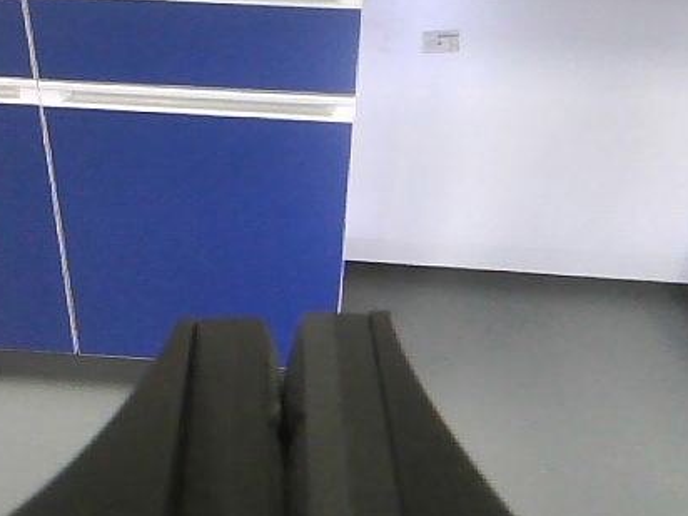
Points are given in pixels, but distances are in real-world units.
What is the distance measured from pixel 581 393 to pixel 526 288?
0.789ft

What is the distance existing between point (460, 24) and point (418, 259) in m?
0.464

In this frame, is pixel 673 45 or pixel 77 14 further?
pixel 673 45

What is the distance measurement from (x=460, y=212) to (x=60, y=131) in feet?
2.417

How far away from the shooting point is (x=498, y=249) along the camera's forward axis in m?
1.520

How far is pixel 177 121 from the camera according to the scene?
995mm

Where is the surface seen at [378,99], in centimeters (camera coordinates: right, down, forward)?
(5.8, -26.1, 134.4)

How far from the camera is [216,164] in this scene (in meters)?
1.031

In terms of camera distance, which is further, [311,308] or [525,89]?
[525,89]

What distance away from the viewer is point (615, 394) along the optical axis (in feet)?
4.354

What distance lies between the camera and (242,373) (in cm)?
10.1

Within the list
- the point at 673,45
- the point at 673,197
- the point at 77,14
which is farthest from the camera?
the point at 673,197

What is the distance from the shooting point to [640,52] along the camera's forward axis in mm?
1281

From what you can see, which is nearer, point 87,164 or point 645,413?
point 87,164

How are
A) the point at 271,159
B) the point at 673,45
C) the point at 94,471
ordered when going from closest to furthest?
the point at 94,471, the point at 271,159, the point at 673,45

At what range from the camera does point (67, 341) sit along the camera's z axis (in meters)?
1.225

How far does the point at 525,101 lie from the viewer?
1.336m

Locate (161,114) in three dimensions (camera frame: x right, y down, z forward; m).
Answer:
(-0.224, -0.176, 0.989)

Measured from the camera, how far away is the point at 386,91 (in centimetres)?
133.3

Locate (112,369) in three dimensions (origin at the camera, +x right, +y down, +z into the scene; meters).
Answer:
(-0.366, 0.177, 1.312)

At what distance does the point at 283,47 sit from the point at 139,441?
0.890 metres

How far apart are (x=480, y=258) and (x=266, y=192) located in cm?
59.9

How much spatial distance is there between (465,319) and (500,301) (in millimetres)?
83
